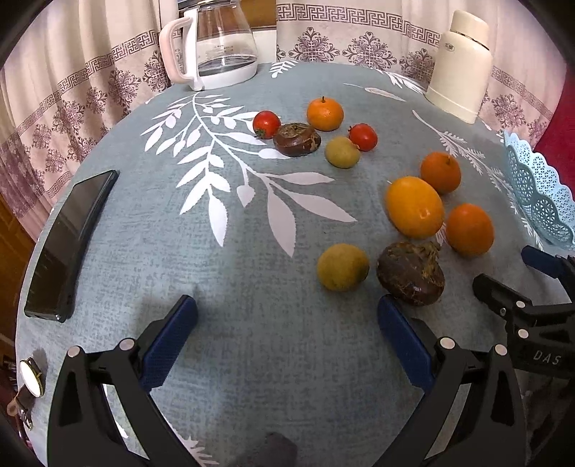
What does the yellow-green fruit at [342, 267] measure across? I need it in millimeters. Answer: Roughly 27 millimeters
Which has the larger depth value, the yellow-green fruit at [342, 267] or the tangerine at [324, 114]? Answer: The tangerine
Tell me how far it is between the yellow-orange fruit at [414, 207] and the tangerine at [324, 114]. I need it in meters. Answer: Roughly 0.136 meters
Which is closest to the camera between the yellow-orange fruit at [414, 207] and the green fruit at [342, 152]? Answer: The yellow-orange fruit
